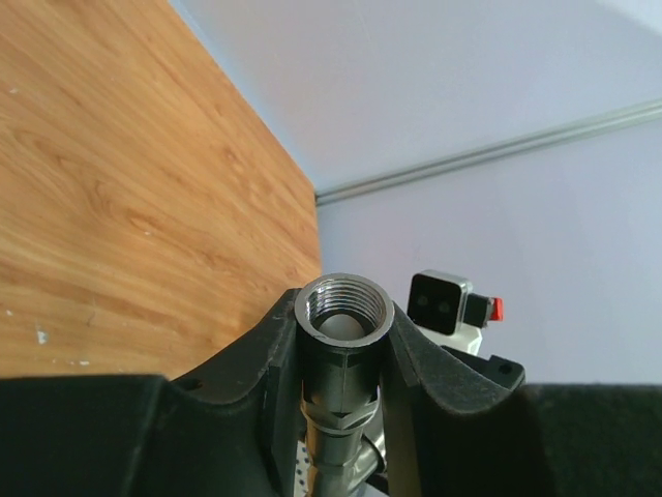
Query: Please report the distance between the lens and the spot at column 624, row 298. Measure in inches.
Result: I'd estimate 32.2 in.
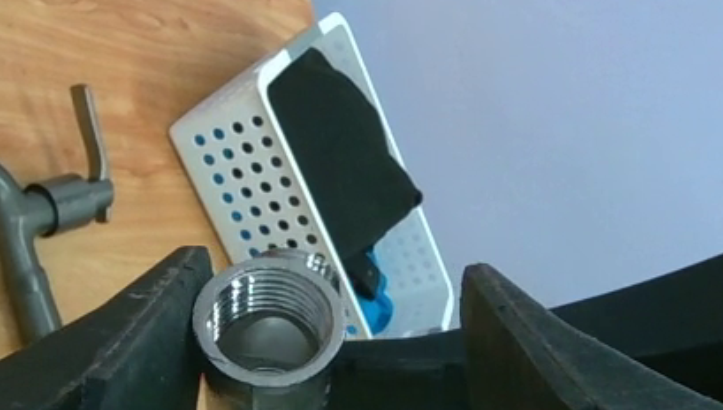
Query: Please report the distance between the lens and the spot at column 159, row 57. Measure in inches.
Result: I'd estimate 21.0 in.
